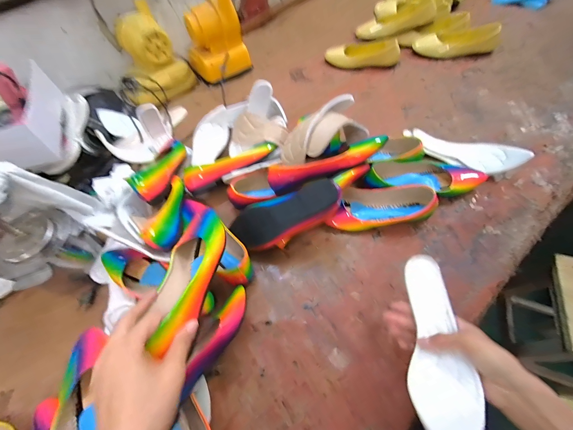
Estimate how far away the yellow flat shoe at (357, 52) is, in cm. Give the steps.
Opposite edges: (324, 59), (400, 51)
Real span across the view ≈ 25.4 cm
Apparent span = sqrt((400 - 324)^2 + (59 - 51)^2) = 76 px
Focal length ≈ 250 px
Distance = focal length * real span / apparent span = 250 * 25.4 / 76 = 83.6 cm
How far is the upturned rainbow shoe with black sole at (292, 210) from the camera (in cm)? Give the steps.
Opposite edges: (232, 233), (341, 191)
Real span across the view ≈ 22.1 cm
Apparent span = sqrt((341 - 232)^2 + (233 - 191)^2) = 117 px
Distance = focal length * real span / apparent span = 250 * 22.1 / 117 = 47.2 cm
